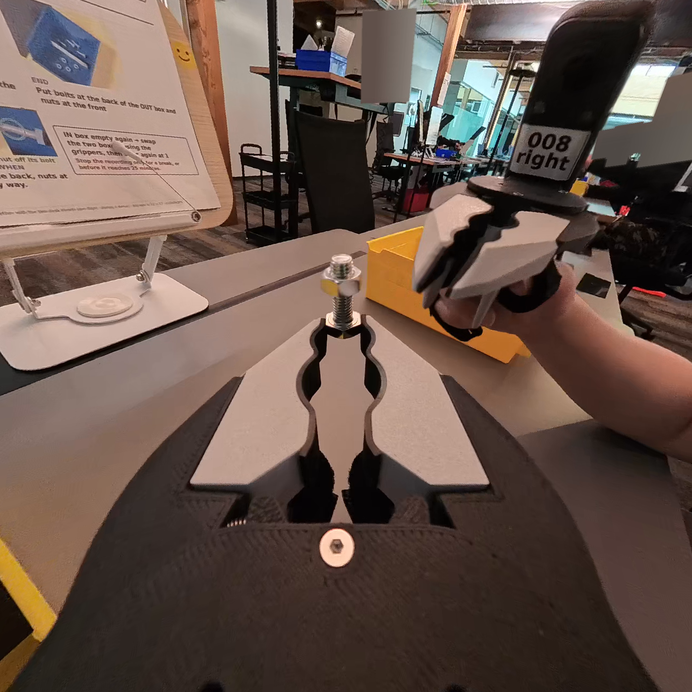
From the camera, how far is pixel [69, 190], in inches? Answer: 10.8 in
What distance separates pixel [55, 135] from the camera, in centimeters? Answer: 26.6 cm
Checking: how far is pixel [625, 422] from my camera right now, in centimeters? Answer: 30.5 cm
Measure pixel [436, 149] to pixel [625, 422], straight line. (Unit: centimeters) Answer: 565.4 cm
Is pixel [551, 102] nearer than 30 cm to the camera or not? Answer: yes
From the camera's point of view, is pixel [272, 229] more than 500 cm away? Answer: no
